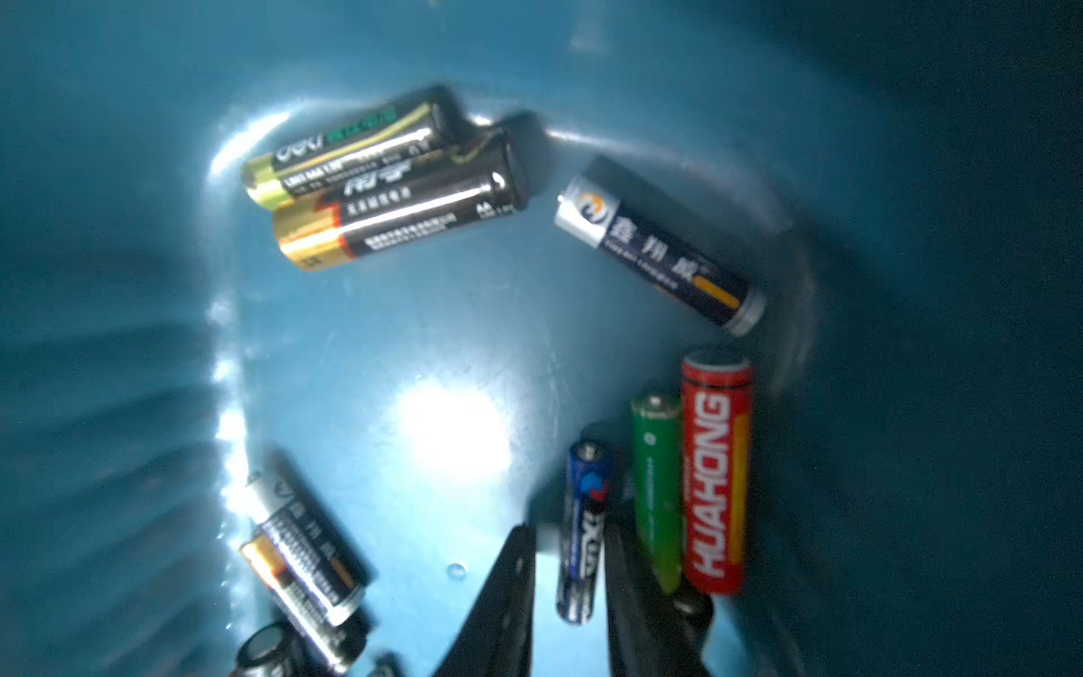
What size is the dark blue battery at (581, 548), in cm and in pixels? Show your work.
Physical span ≈ 4.4 cm
Edge pixels: (574, 625), (592, 440)
Span in the image = sqrt((592 - 574)^2 + (625 - 440)^2) = 186 px
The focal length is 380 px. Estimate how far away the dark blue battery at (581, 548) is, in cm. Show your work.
Depth = focal length * physical span / span in the image = 380 * 4.4 / 186 = 9.0 cm
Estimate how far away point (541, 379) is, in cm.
8.7
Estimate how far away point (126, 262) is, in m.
0.08
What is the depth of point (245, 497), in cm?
9.5
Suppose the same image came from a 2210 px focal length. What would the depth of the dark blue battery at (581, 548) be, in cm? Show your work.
Depth = focal length * physical span / span in the image = 2210 * 4.4 / 186 = 52.3 cm
